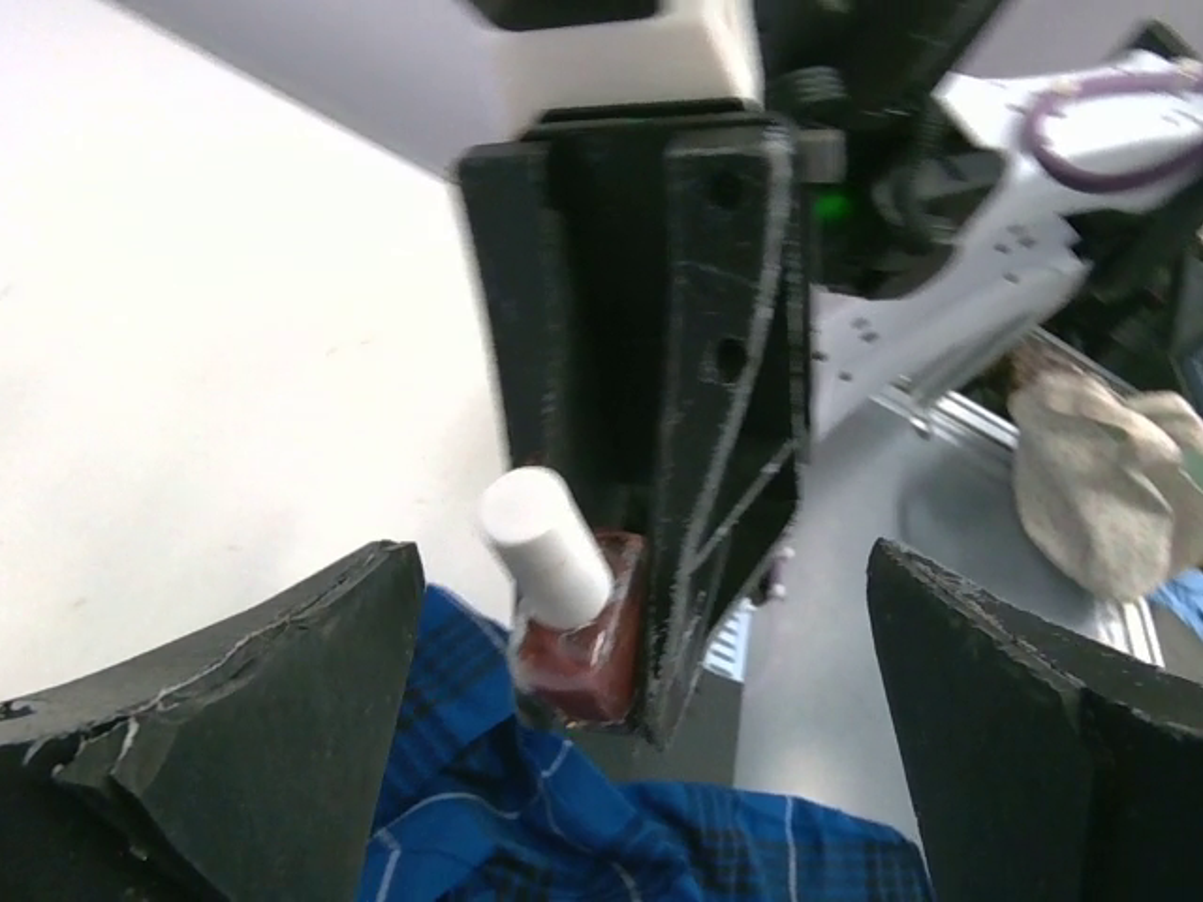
Operator: How about the white cap, does it exceed 3.5 cm across?
Robot: no
Operator: What's the camera depth reading for the cloth at (1128,483)? Roughly is fine.
Robot: 72 cm
Operator: Give me the depth of the little bottle at (576,568). Roughly is fine.
Robot: 15 cm
